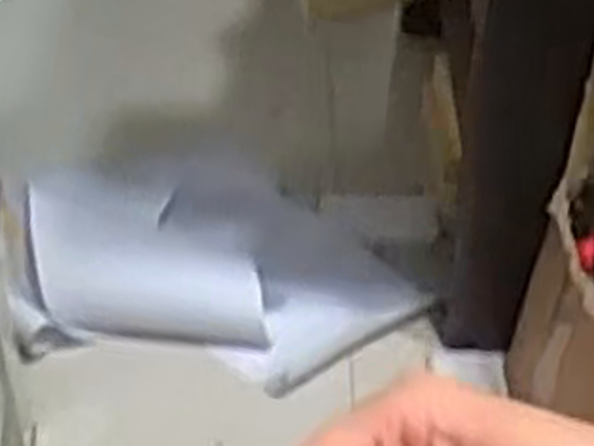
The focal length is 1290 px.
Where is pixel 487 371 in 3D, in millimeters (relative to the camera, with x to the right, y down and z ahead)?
(195, 153, 1341)

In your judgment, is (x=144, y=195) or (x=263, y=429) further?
(x=144, y=195)

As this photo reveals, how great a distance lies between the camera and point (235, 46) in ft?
5.620

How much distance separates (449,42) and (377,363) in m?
0.413

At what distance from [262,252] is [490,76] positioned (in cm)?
34.5

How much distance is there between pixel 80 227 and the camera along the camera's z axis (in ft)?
4.441

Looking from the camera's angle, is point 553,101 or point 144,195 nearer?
point 553,101

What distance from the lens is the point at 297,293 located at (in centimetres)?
135.4

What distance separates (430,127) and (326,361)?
0.408 meters

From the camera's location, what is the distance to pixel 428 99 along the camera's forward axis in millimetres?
1575

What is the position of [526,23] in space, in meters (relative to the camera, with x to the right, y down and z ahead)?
(0.201, -0.175, 1.157)

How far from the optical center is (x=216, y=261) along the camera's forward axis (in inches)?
53.47

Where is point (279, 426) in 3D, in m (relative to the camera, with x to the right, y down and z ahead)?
(-0.018, 0.201, 1.268)

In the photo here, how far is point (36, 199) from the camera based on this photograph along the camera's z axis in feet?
4.428

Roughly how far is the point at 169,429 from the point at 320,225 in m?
0.303

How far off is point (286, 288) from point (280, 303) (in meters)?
0.018

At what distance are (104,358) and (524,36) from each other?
52.0 cm

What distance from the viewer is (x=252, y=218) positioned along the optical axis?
4.683 ft

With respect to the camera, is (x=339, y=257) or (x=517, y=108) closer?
(x=517, y=108)

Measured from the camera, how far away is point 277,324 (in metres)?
1.336

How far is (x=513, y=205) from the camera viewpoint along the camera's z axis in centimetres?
129.9
